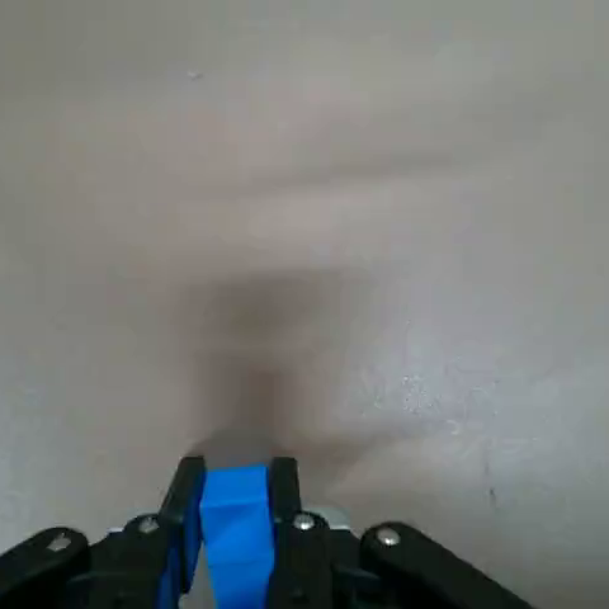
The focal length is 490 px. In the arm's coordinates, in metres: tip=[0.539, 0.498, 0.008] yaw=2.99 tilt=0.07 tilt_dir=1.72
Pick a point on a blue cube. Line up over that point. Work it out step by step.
Blue cube: pixel (237, 539)
Spot straight below the gripper: (243, 478)
Error right in the picture ≈ -0.001 m
Error up in the picture ≈ -0.003 m
Picture right, in the arm's axes = (cos(yaw), sin(yaw)) = (cos(2.99), sin(2.99)) = (-0.989, 0.151)
Picture up, in the arm's axes = (-sin(yaw), cos(yaw)) = (-0.151, -0.989)
Move = error right × picture right + error up × picture up = -0.001 × (-0.989, 0.151) + (-0.003) × (-0.151, -0.989) = (0.001, 0.003) m
New position = tip + move = (0.539, 0.498) + (0.001, 0.003) = (0.540, 0.501) m
Distance to move = √(0.001² + 0.003²) = 0.003 m
Lined up before the move (within 0.02 m)? 0.003 < 0.02, so yes
